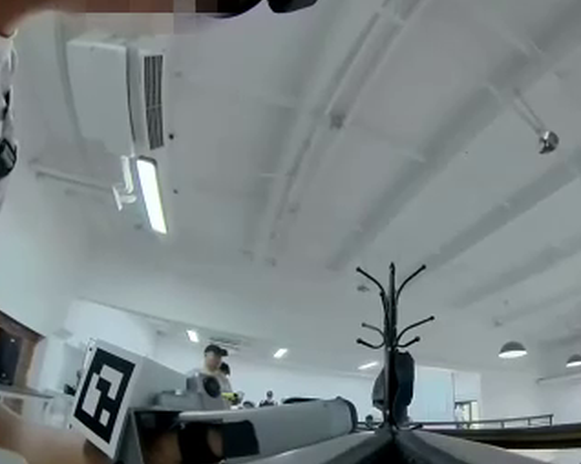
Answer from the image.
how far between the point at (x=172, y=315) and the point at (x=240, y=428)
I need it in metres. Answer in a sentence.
Measured point to point, the point at (x=172, y=315) and the point at (x=240, y=428) are 7.10 m apart.

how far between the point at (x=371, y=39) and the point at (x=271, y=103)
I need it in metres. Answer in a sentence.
Measured point to point, the point at (x=371, y=39) and the point at (x=271, y=103) are 1.29 m apart.

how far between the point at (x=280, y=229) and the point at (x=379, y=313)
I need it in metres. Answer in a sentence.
Measured point to point, the point at (x=280, y=229) and the point at (x=379, y=313) are 3.25 m apart.

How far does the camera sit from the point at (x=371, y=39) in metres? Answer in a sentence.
Measured from the camera, the point at (x=371, y=39) is 2.33 m away.

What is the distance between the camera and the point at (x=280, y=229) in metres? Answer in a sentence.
The distance from the camera to the point at (x=280, y=229) is 4.76 m.

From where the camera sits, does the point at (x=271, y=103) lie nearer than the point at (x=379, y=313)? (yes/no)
Yes.

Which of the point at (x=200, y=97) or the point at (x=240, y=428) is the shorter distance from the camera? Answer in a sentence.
Checking the point at (x=200, y=97) against the point at (x=240, y=428), the one with less depth is the point at (x=240, y=428).

